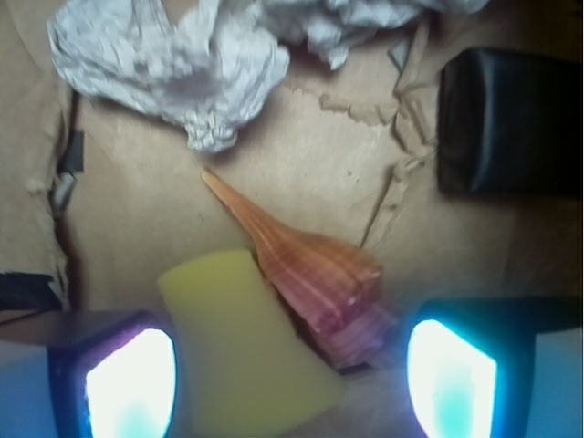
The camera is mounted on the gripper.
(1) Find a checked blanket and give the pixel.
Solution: Not in the image.
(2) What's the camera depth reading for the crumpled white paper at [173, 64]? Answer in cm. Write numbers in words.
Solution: Seven centimetres.
